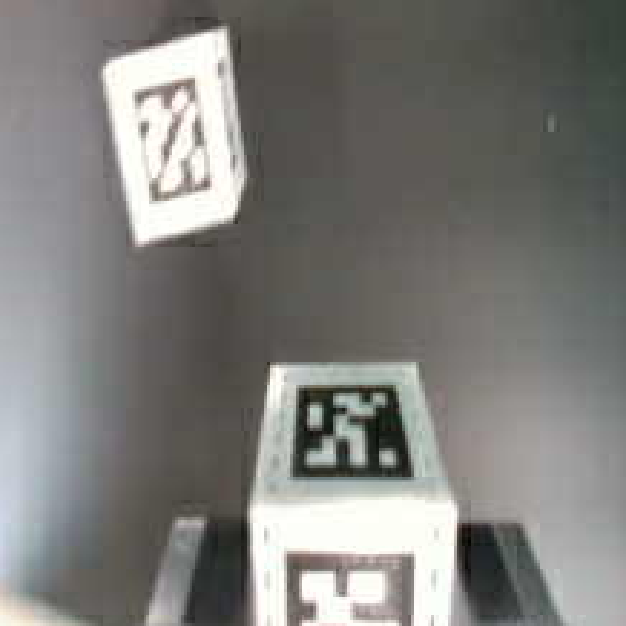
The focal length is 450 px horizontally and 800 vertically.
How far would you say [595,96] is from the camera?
0.554ft

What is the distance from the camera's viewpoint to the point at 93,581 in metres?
0.199

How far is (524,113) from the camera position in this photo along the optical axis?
169mm

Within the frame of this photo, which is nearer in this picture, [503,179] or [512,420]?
[503,179]

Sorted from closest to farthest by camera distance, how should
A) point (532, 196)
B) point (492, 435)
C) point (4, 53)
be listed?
point (4, 53) < point (532, 196) < point (492, 435)

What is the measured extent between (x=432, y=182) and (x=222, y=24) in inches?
3.26

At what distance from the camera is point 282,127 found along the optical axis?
165 millimetres

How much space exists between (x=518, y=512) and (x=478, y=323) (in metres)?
0.058

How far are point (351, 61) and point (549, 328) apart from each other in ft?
0.337

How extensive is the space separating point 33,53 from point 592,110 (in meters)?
0.201

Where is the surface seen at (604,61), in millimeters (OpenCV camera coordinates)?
(107, -52, 166)

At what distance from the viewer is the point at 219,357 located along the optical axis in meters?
0.181

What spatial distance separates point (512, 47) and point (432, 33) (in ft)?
0.098

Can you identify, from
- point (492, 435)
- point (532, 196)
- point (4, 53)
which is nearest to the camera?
point (4, 53)

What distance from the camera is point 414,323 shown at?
0.183 m

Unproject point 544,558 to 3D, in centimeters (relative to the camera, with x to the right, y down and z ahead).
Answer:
(10.7, 6.4, 21.0)

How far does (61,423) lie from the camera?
0.601 feet

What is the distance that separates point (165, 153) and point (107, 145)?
1.60 inches

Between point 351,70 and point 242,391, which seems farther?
point 242,391

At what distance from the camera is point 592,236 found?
0.180 meters

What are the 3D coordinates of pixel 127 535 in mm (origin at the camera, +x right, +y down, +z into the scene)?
(-79, 54, 195)

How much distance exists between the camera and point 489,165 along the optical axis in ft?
0.564

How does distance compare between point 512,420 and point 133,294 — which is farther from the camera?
point 512,420
